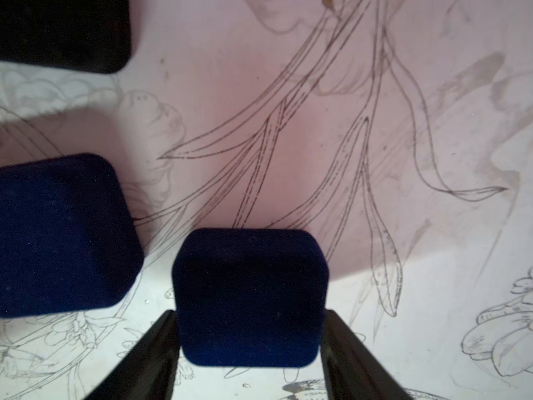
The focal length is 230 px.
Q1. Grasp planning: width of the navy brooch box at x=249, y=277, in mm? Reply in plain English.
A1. The width of the navy brooch box at x=249, y=277 is 57 millimetres.

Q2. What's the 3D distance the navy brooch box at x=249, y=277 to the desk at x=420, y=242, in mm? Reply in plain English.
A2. Taking depth into account, the navy brooch box at x=249, y=277 and the desk at x=420, y=242 are 80 millimetres apart.

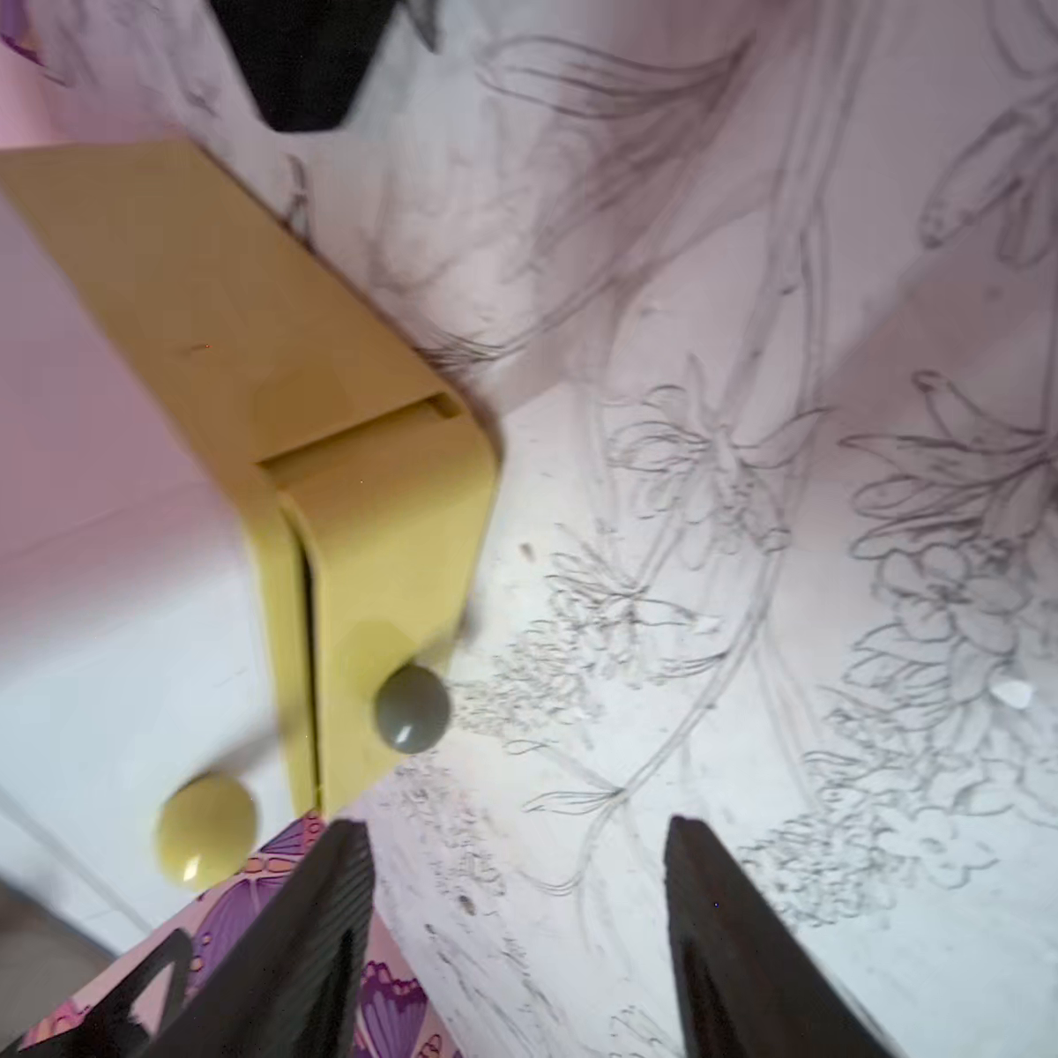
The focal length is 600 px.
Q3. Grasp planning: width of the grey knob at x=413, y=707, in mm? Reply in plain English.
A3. The width of the grey knob at x=413, y=707 is 28 millimetres.

